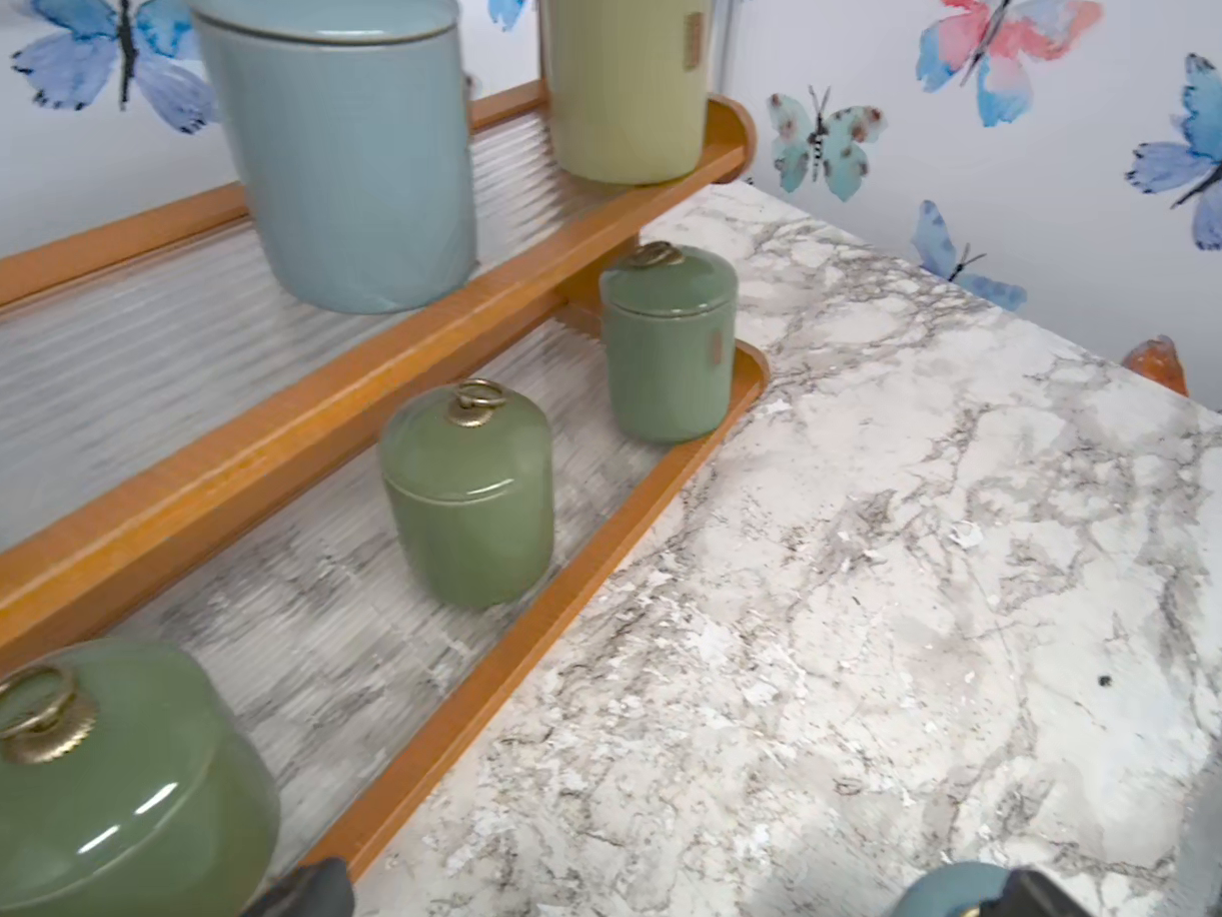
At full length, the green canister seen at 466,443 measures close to 97mm.
